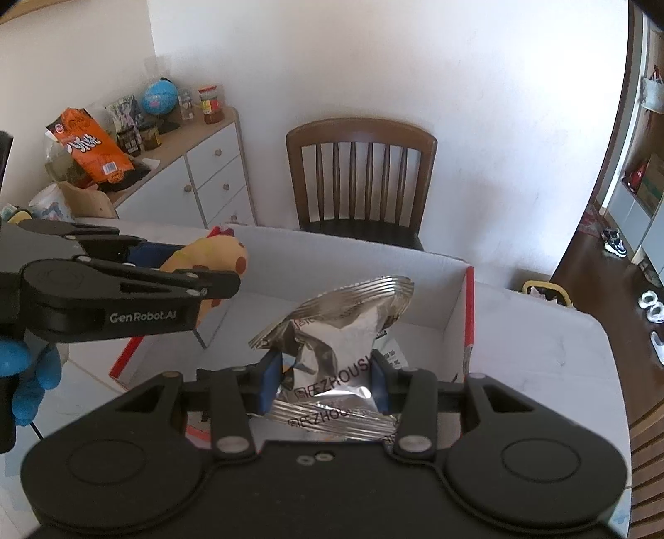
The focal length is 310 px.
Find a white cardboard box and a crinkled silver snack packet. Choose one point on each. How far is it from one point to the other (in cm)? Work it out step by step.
White cardboard box: pixel (294, 266), depth: about 34.4 cm
Crinkled silver snack packet: pixel (330, 333), depth: about 13.1 cm
Gap across the image: about 5.5 cm
Depth gap = 34.4 - 13.1 = 21.3 cm
Total distance = sqrt(gap across the image^2 + depth gap^2) = sqrt(5.5^2 + 21.3^2) = 22.0 cm
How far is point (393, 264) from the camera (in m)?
0.30
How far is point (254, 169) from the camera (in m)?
1.12
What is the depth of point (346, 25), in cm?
65.2
